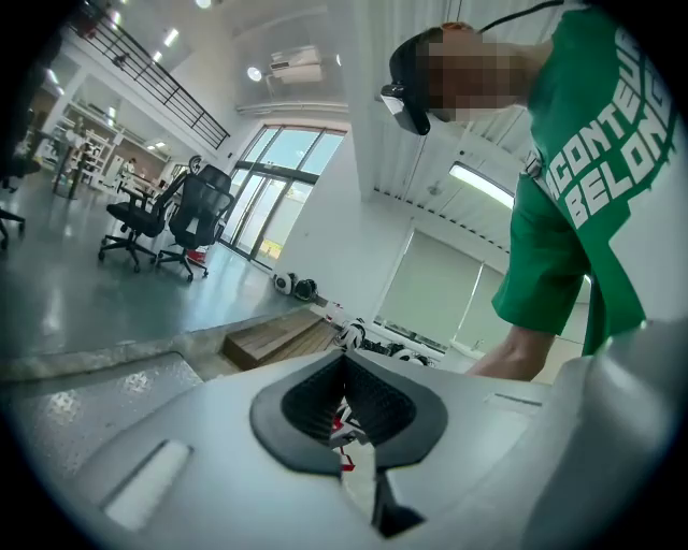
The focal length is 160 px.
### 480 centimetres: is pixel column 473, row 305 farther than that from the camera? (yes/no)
No

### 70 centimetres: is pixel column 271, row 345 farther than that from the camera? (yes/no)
Yes

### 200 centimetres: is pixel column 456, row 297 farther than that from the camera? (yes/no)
Yes

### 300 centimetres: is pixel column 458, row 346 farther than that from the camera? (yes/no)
No

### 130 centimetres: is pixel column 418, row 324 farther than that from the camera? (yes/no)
Yes

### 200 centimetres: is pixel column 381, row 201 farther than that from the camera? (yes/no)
Yes

